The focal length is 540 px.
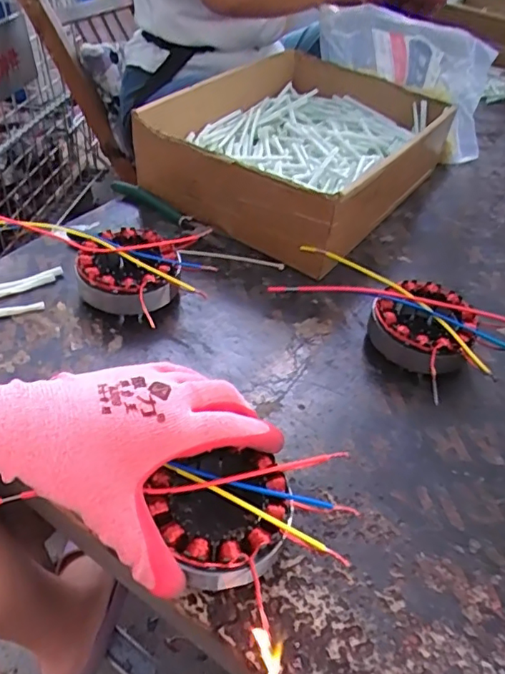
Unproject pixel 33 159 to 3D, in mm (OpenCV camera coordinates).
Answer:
(-489, -395, 1209)

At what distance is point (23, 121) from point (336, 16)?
2.751 ft

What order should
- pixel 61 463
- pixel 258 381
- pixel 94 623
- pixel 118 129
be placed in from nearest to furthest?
pixel 61 463
pixel 258 381
pixel 94 623
pixel 118 129

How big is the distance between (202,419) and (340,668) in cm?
15.1

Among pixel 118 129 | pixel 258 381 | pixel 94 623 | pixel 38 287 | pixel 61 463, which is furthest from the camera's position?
pixel 118 129

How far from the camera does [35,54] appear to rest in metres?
1.116

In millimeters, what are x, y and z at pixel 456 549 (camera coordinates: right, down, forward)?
(128, 134, 342)

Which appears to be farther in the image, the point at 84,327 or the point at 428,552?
the point at 84,327

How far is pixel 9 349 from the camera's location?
16.66 inches

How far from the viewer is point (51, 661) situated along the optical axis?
567 millimetres

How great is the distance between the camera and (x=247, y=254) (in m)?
0.538

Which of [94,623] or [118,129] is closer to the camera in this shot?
[94,623]

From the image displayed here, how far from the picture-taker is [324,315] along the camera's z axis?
19.19 inches

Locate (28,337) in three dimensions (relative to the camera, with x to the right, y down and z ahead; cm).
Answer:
(-17.9, 0.0, 43.4)

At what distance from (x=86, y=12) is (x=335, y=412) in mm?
1138

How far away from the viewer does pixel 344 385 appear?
432 mm

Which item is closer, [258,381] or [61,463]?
[61,463]

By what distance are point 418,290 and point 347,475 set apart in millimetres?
186

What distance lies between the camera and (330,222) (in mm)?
473

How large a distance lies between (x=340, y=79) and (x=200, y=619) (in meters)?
0.677

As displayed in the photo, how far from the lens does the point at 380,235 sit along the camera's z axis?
0.591m

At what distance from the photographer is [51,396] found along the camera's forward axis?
0.272 metres

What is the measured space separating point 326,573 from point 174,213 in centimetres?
38.9
